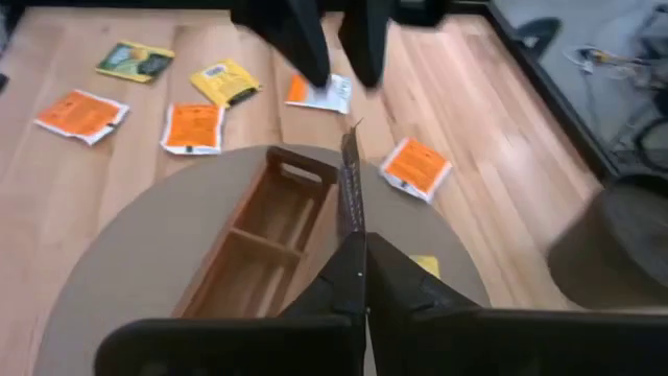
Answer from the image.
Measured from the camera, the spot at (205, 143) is 37 cm away.
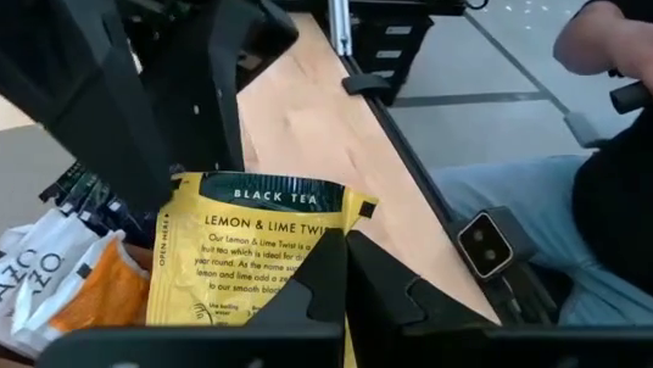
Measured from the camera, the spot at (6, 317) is 19 cm away.
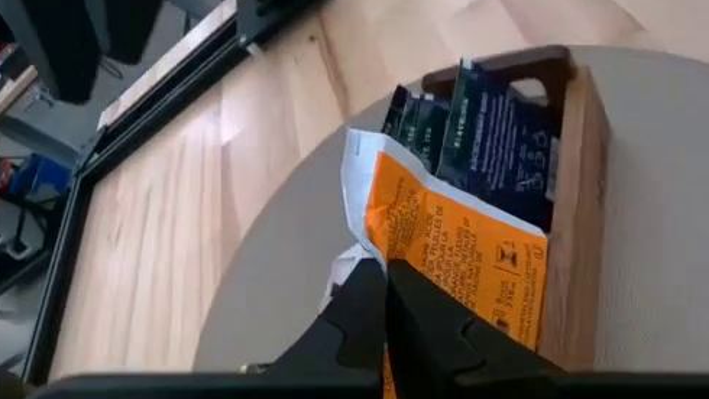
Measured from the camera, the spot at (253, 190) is 40 cm away.
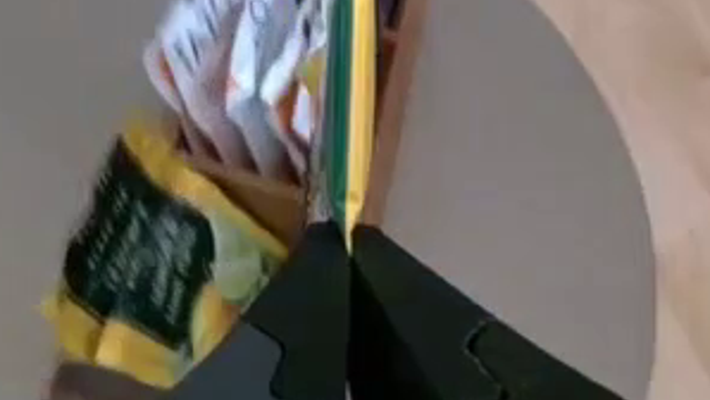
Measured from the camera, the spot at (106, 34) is 32 cm away.
